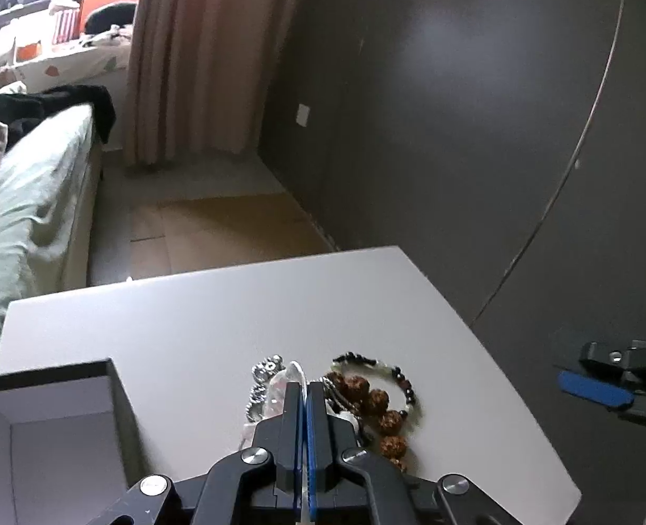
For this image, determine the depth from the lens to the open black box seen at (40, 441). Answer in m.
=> 0.120 m
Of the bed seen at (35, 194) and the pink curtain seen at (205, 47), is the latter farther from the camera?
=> yes
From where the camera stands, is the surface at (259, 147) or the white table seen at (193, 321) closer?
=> the white table seen at (193, 321)
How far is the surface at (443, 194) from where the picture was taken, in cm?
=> 72.2 cm
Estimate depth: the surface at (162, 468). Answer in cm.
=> 14.5 cm
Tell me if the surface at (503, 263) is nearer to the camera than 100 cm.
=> yes
